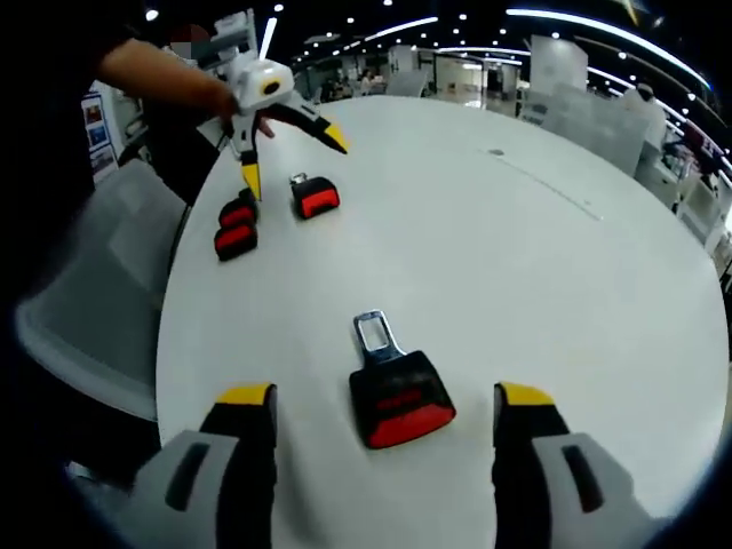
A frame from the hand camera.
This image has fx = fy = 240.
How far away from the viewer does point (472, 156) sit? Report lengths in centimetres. 39.1
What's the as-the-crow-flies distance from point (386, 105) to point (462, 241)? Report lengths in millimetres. 1090
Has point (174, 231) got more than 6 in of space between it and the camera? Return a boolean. true
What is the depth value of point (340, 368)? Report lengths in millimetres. 152
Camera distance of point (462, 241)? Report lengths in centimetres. 22.4
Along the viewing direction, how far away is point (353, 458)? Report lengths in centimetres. 11.1
